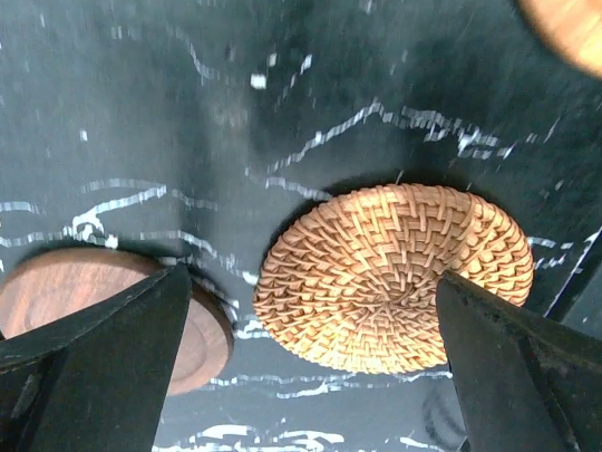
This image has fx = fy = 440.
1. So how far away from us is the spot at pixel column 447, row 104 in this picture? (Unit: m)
Estimated at 0.114m.
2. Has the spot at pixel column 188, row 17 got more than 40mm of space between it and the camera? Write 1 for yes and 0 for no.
1
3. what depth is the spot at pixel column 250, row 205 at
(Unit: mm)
Looks like 138mm.
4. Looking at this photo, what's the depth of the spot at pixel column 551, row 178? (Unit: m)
Depth: 0.128m.
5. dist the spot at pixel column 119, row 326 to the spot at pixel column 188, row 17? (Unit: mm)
That's roughly 73mm.
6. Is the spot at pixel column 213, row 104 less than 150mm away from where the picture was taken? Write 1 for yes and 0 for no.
1
